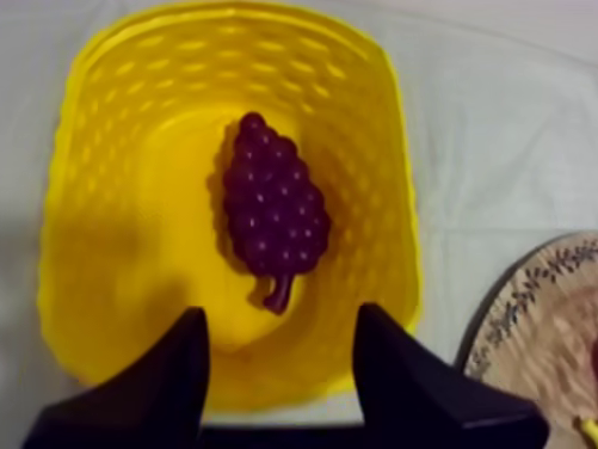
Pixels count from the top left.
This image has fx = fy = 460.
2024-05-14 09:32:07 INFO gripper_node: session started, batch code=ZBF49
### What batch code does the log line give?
The batch code in the log line is ZBF49.

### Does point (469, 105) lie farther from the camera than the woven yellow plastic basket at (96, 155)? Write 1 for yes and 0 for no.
1

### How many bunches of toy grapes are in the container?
There is one bunch of grapes in the container.

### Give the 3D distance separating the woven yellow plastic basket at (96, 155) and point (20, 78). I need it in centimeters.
16.1 cm.

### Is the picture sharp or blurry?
The picture is somewhat blurry.

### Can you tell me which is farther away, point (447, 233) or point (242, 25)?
Point (447, 233).

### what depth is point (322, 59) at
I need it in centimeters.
29.3 cm.

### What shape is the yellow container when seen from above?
A rounded square

